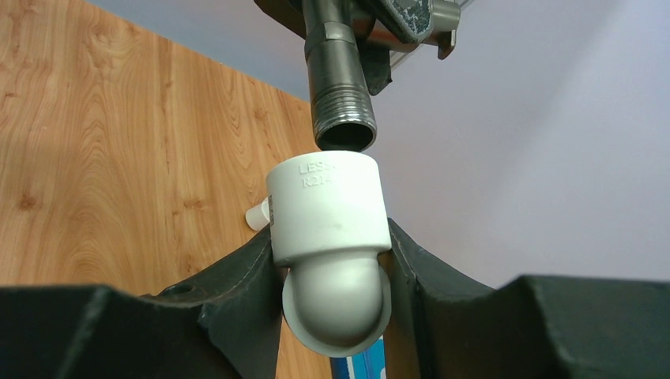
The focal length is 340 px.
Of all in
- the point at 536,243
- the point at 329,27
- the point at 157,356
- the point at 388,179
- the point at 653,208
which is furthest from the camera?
the point at 388,179

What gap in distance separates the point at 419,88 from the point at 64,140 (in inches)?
26.31

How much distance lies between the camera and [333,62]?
0.11 metres

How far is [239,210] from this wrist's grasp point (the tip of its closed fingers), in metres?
0.37

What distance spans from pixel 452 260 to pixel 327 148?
620 millimetres

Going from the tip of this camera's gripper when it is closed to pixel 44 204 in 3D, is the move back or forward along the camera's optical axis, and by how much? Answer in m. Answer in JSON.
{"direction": "forward", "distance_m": 0.181}

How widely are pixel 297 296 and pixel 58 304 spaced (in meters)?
0.07

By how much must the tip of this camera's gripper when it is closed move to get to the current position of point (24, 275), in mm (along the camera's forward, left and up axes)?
(144, 262, -59)

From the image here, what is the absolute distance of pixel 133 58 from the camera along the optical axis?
50.3 cm

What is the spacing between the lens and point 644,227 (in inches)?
19.01

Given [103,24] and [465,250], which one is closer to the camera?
[103,24]

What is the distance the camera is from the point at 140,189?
408 millimetres

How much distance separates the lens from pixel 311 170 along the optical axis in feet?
0.32

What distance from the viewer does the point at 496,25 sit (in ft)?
2.24

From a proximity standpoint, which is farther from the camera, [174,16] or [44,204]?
[174,16]

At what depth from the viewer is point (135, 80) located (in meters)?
0.49

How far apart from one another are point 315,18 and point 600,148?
59.8 centimetres

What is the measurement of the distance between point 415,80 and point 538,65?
0.26 m

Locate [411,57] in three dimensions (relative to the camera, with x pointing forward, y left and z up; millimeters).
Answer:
(813, -192, 313)

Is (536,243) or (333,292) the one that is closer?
(333,292)

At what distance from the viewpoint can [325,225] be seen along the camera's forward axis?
9.4cm

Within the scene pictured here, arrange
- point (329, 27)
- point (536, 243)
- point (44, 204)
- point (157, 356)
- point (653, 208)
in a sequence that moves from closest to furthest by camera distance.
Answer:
point (157, 356), point (329, 27), point (44, 204), point (653, 208), point (536, 243)

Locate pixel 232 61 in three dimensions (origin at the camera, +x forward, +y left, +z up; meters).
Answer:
(0.711, 0.208, 0.264)

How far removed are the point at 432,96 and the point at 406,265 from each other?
72.7 cm

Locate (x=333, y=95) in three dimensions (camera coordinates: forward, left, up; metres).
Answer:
(0.103, 0.000, 0.028)

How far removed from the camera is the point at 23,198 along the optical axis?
32.1 centimetres

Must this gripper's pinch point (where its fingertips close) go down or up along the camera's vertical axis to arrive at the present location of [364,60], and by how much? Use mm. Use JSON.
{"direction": "up", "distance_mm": 75}
